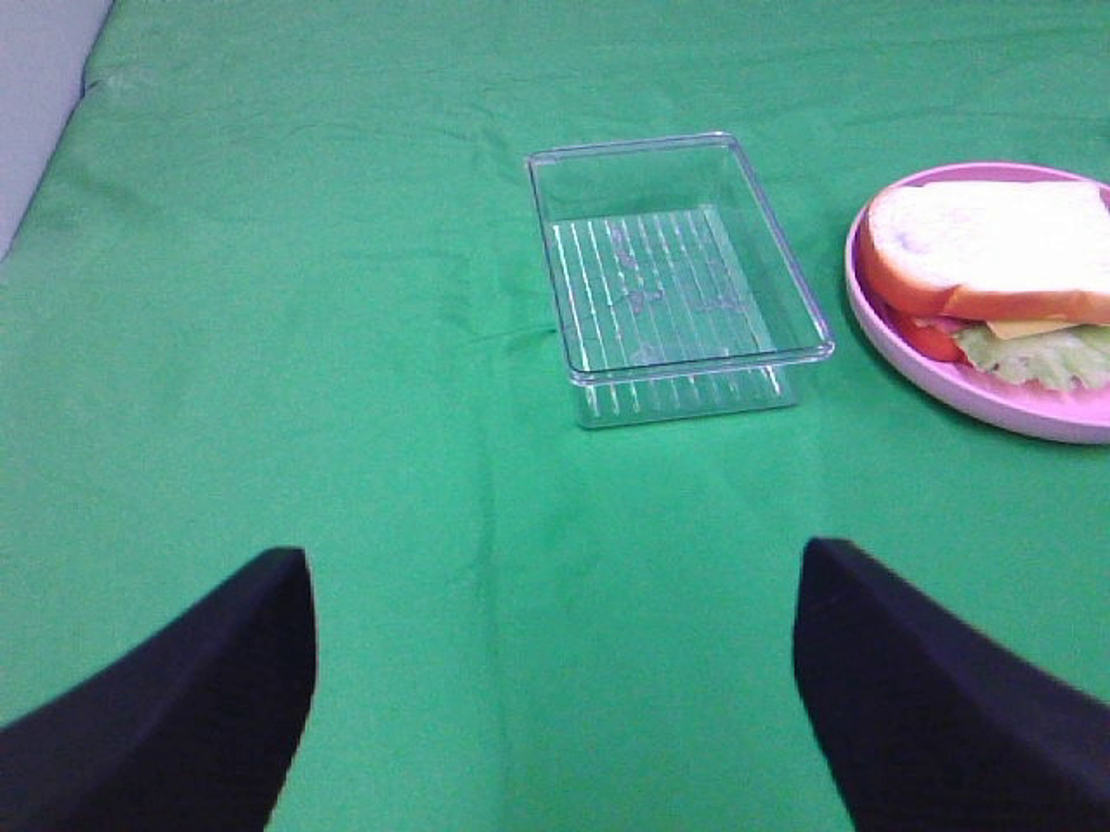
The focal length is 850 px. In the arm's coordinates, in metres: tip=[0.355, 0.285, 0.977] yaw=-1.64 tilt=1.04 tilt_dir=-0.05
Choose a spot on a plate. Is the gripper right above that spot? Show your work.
Plate: pixel (1065, 416)
Where the gripper would land: below the picture
Gap right in the picture ≈ 0.249 m
Gap up in the picture ≈ 0.196 m
Picture right, in the arm's axes = (cos(yaw), sin(yaw)) = (cos(-1.64), sin(-1.64)) = (-0.069, -0.998)
Picture up, in the arm's axes = (-sin(yaw), cos(yaw)) = (0.998, -0.069)
Move = gap right * picture right + gap up * picture up = 0.249 * (-0.069, -0.998) + 0.196 * (0.998, -0.069) = (0.178, -0.262) m
New position = tip + move = (0.355, 0.285) + (0.178, -0.262) = (0.533, 0.023) m
Length of the move = sqrt(0.178^2 + (-0.262)^2) = 0.317 m
Lined up (within 0.02 m)? 0.317 >= 0.02, so no
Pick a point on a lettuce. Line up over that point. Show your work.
Lettuce: pixel (1065, 359)
Where the gripper would land: below the picture
Gap right in the picture ≈ 0.267 m
Gap up in the picture ≈ 0.237 m
Picture right, in the arm's axes = (cos(yaw), sin(yaw)) = (cos(-1.64), sin(-1.64)) = (-0.069, -0.998)
Picture up, in the arm's axes = (-sin(yaw), cos(yaw)) = (0.998, -0.069)
Move = gap right * picture right + gap up * picture up = 0.267 * (-0.069, -0.998) + 0.237 * (0.998, -0.069) = (0.218, -0.283) m
New position = tip + move = (0.355, 0.285) + (0.218, -0.283) = (0.573, 0.002) m
Length of the move = sqrt(0.218^2 + (-0.283)^2) = 0.357 m
Lined up before the move (within 0.02 m)? 0.357 >= 0.02, so no
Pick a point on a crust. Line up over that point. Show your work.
Crust: pixel (911, 295)
Where the gripper would land: below the picture
Gap right in the picture ≈ 0.189 m
Gap up in the picture ≈ 0.265 m
Picture right, in the arm's axes = (cos(yaw), sin(yaw)) = (cos(-1.64), sin(-1.64)) = (-0.069, -0.998)
Picture up, in the arm's axes = (-sin(yaw), cos(yaw)) = (0.998, -0.069)
Move = gap right * picture right + gap up * picture up = 0.189 * (-0.069, -0.998) + 0.265 * (0.998, -0.069) = (0.251, -0.207) m
New position = tip + move = (0.355, 0.285) + (0.251, -0.207) = (0.606, 0.078) m
Length of the move = sqrt(0.251^2 + (-0.207)^2) = 0.325 m
Lined up before the move (within 0.02 m)? 0.325 >= 0.02, so no
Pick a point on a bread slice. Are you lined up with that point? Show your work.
Bread slice: pixel (961, 250)
Where the gripper would land: below the picture
Gap right in the picture ≈ 0.217 m
Gap up in the picture ≈ 0.287 m
Picture right, in the arm's axes = (cos(yaw), sin(yaw)) = (cos(-1.64), sin(-1.64)) = (-0.069, -0.998)
Picture up, in the arm's axes = (-sin(yaw), cos(yaw)) = (0.998, -0.069)
Move = gap right * picture right + gap up * picture up = 0.217 * (-0.069, -0.998) + 0.287 * (0.998, -0.069) = (0.271, -0.236) m
New position = tip + move = (0.355, 0.285) + (0.271, -0.236) = (0.626, 0.049) m
Length of the move = sqrt(0.271^2 + (-0.236)^2) = 0.359 m
Lined up (within 0.02 m)? 0.359 >= 0.02, so no
